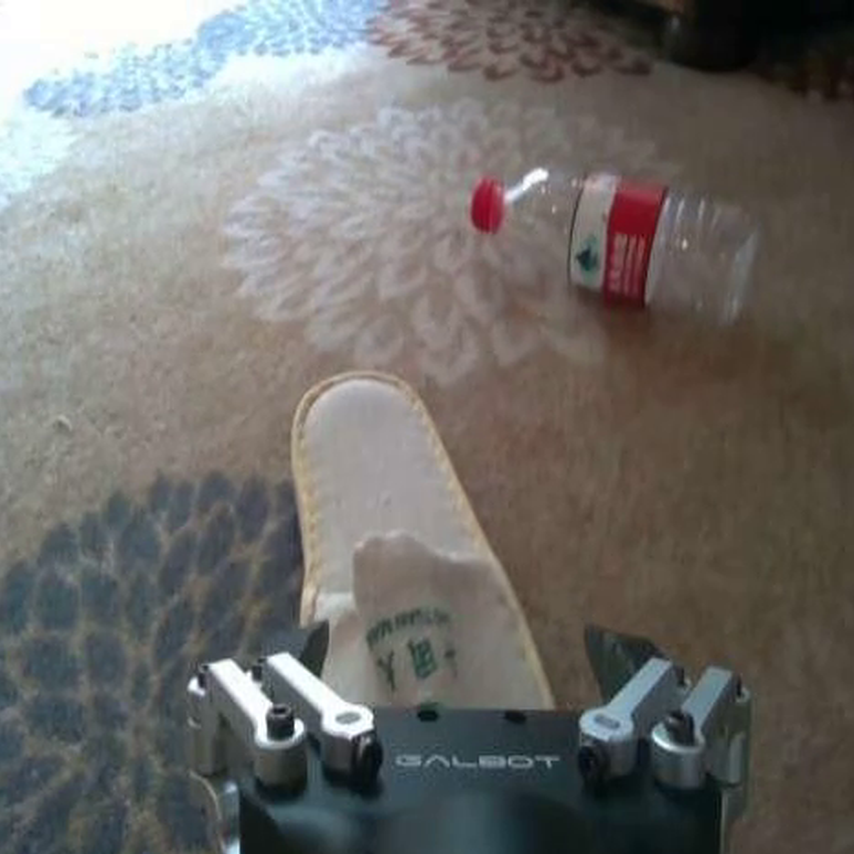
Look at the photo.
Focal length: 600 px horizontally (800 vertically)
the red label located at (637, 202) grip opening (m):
0.03
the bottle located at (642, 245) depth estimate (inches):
17
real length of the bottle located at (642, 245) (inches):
8
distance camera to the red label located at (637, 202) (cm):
43
